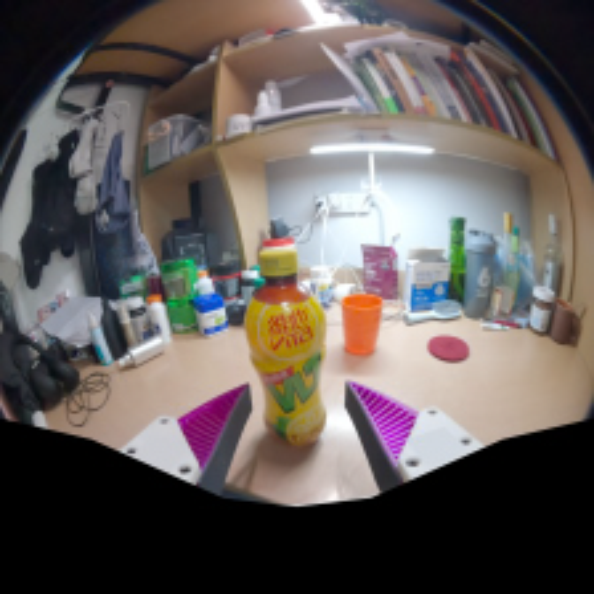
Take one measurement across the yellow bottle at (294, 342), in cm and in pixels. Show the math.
Real size ≈ 6.0 cm
Endpoints: (247, 342), (324, 342)
Size in the image = 324 - 247 = 77 px
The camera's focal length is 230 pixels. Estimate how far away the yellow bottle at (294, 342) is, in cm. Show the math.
Distance from the camera = focal length * real size / size in the image = 230 * 6.0 / 77 = 17.9 cm
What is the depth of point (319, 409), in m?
0.21
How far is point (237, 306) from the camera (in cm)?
55.4
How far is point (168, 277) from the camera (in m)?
0.47
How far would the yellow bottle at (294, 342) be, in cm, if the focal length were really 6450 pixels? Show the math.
Distance from the camera = focal length * real size / size in the image = 6450 * 6.0 / 77 = 502.6 cm
